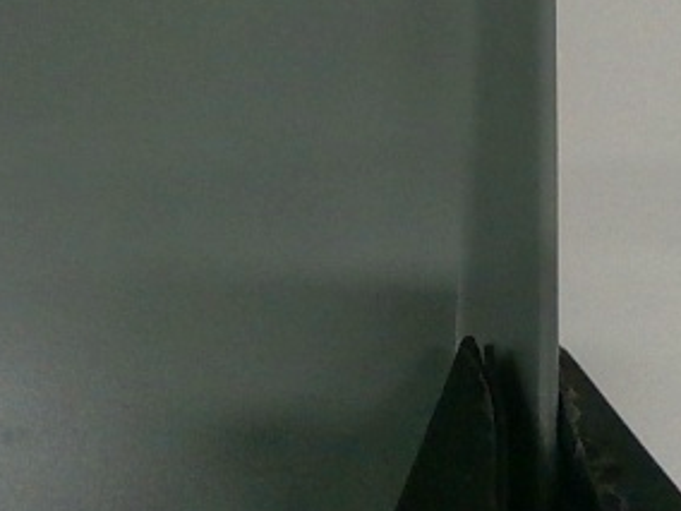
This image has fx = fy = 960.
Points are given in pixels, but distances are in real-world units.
The distance separating pixel (x=358, y=70) and pixel (x=137, y=17) is roughly 0.030 metres.
Seen from the camera, pixel (x=15, y=173) lies at a depth of 0.121 metres.
Pixel (x=65, y=8) has a depth from the camera of 0.127 metres.
